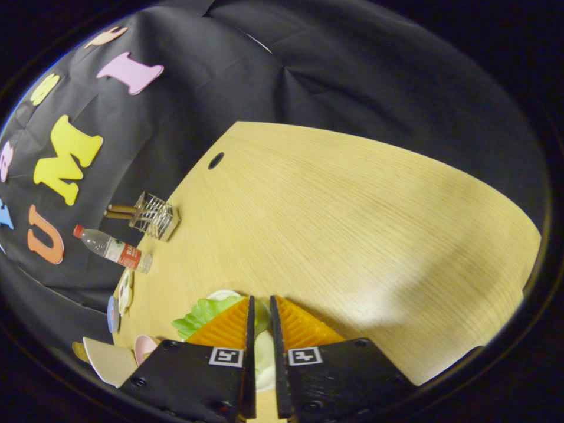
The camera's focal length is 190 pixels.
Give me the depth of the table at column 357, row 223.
In this image, the depth of the table at column 357, row 223 is roughly 15 centimeters.

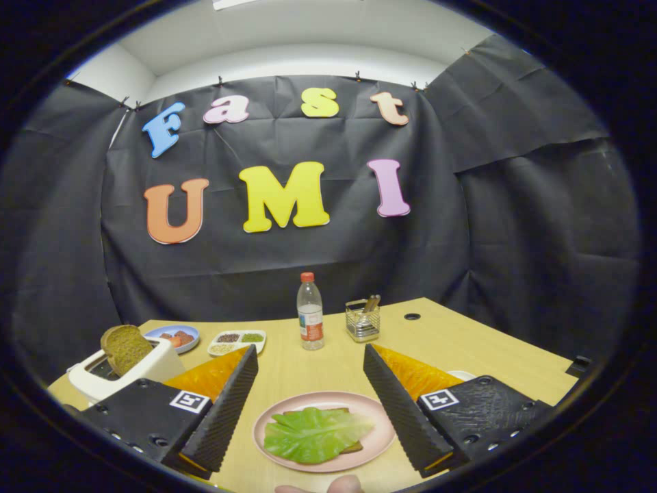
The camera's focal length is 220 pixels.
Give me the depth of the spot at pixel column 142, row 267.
In this image, the depth of the spot at pixel column 142, row 267 is roughly 69 centimeters.

